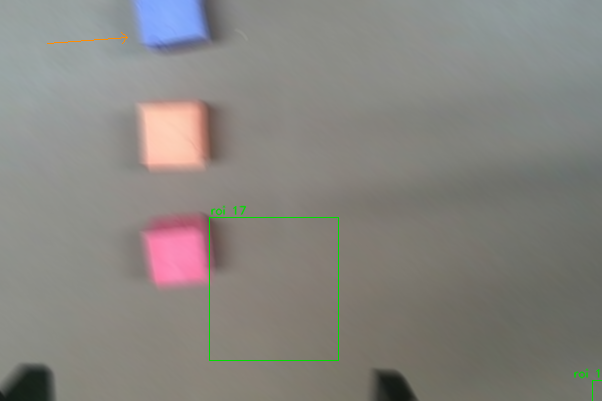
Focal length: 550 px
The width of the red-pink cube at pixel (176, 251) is 0.068 metres.
